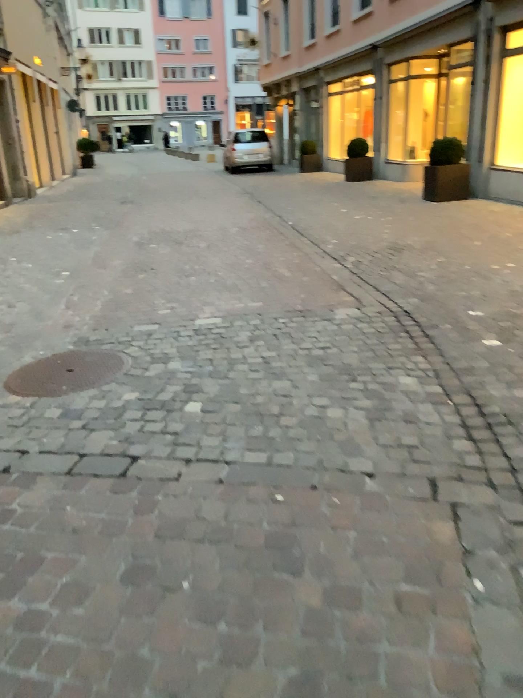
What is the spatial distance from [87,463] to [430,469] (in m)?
1.40

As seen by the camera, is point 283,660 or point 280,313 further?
point 280,313

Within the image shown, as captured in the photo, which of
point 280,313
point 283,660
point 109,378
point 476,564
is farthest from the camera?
point 280,313

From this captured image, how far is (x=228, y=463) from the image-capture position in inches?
93.0

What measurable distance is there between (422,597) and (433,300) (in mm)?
3049

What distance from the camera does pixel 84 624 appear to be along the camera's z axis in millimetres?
1579

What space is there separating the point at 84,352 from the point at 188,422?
131 cm

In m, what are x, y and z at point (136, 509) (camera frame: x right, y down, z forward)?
(-0.45, 0.60, 2.08)

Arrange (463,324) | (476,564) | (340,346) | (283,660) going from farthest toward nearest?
(463,324) → (340,346) → (476,564) → (283,660)

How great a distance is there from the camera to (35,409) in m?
2.96

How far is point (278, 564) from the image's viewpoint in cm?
178

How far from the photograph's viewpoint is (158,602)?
5.40 ft

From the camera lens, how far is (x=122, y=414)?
2830mm

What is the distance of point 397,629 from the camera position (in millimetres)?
1536

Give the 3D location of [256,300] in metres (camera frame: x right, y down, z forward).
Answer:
(-0.03, -0.32, 4.53)

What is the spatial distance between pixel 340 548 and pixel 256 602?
345mm

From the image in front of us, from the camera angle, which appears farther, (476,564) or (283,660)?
(476,564)

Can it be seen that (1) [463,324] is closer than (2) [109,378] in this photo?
No

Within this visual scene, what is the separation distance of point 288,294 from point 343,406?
6.39ft

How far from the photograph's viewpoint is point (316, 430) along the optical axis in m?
2.59

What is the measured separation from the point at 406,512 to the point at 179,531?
2.56ft

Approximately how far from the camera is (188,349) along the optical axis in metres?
3.64

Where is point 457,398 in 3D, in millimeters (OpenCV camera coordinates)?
(978, 281, 2869)
